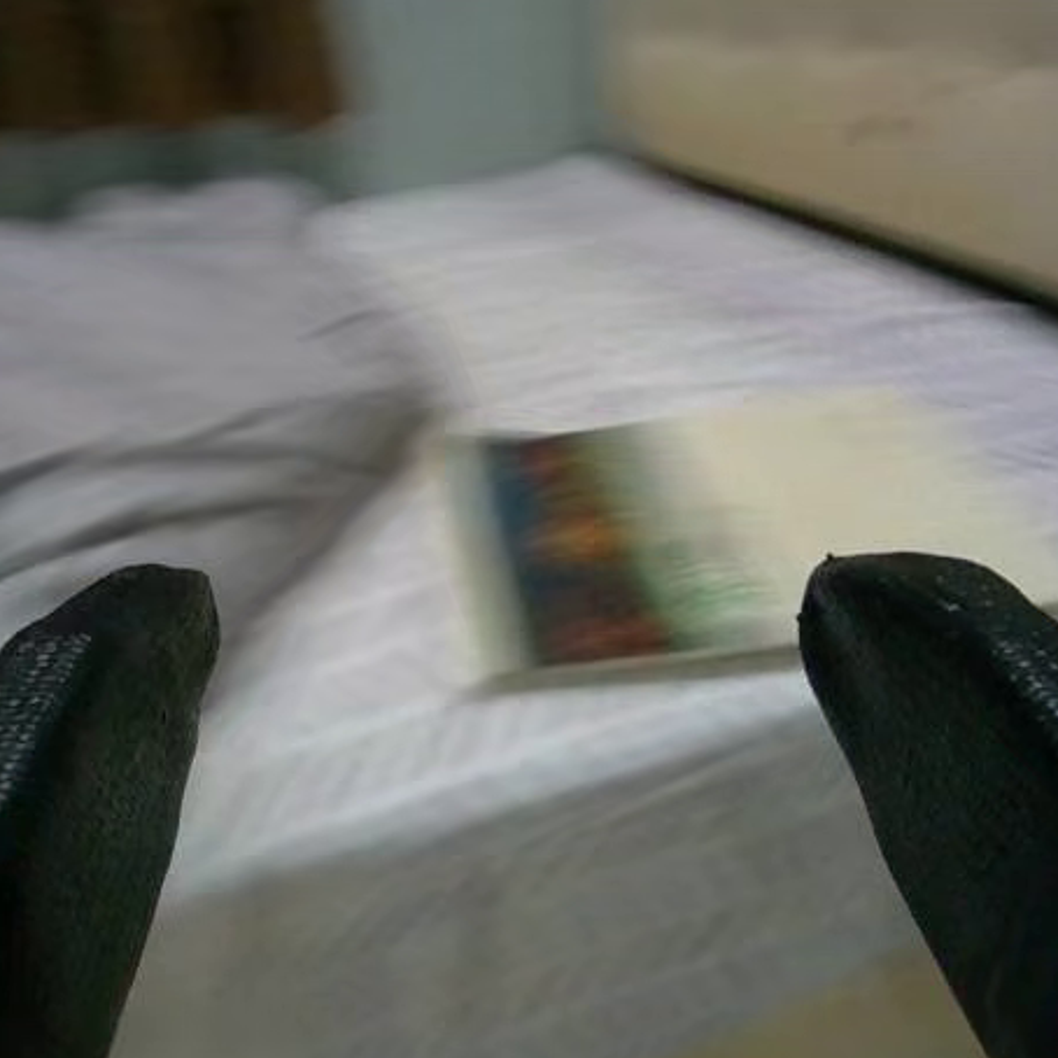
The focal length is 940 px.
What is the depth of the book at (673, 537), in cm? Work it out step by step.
Real size ≈ 29.6 cm
Edge pixels: (459, 565), (1009, 494)
Size in the image = √((1009 - 459)² + (565 - 494)²) = 555 px
Depth = focal length · real size / size in the image = 940 · 29.6 / 555 = 50.1 cm
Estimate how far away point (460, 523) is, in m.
0.499
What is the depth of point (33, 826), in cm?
6.1
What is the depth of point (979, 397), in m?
0.586
